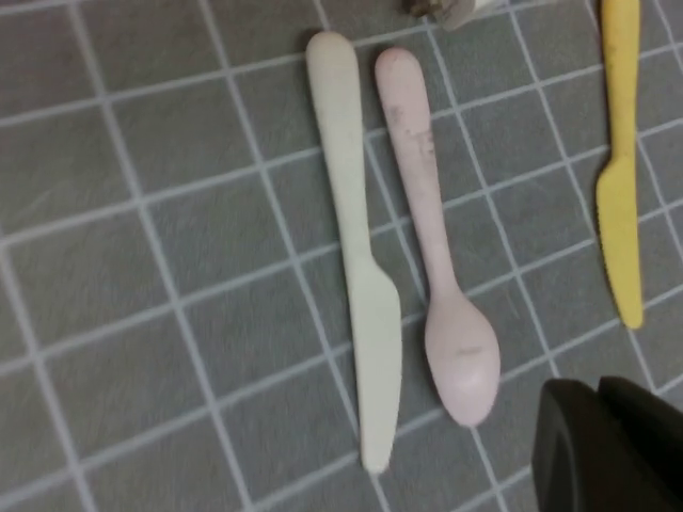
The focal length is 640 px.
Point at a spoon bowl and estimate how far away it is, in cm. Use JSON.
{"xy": [460, 363], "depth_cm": 26.5}
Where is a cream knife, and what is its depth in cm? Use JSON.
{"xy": [356, 288], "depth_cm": 26.2}
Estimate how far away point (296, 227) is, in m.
0.26
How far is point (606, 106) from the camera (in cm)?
33.0
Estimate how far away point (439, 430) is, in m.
0.27
